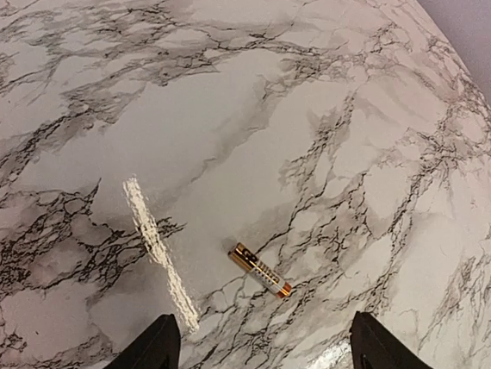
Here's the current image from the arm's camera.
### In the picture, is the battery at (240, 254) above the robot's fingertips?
yes

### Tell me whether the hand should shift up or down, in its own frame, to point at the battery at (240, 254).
down

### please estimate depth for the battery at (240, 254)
around 0.166 m

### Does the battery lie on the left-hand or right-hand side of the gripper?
left

